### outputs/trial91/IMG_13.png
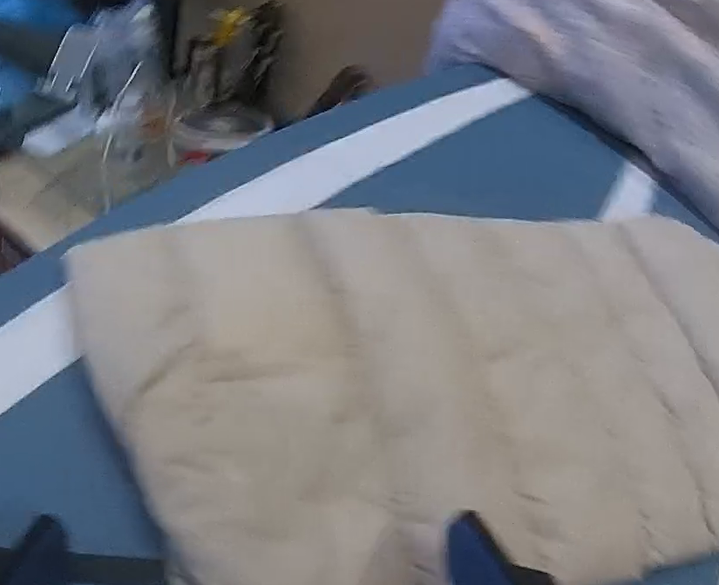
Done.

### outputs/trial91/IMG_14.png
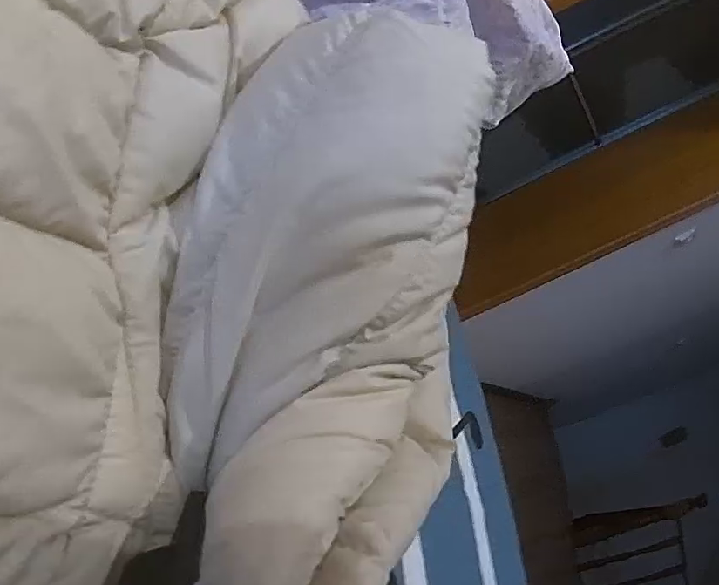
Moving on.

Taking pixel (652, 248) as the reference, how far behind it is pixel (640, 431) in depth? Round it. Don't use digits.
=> two hundred twenty-eight centimetres
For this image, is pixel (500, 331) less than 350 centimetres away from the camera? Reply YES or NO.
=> YES
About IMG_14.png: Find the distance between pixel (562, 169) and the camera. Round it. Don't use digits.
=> one hundred forty-seven centimetres
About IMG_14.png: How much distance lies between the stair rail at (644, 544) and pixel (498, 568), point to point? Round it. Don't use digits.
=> three hundred sixty centimetres
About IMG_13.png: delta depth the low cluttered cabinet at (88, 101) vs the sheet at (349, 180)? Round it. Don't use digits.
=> forty-seven centimetres
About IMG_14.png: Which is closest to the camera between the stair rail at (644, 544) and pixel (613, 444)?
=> the stair rail at (644, 544)
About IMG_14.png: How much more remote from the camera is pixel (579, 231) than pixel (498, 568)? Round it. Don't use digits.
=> ninety-two centimetres
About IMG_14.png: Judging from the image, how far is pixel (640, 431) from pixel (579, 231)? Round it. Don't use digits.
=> two hundred ninety-six centimetres
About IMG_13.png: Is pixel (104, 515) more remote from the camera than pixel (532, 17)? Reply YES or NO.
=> NO
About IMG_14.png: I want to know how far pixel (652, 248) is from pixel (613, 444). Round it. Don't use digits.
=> two hundred ninety centimetres
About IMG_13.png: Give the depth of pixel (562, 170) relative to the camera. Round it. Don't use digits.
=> thirty-seven centimetres
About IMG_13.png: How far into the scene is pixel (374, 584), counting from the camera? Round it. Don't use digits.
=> thirteen centimetres
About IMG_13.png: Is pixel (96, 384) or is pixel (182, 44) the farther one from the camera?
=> pixel (182, 44)
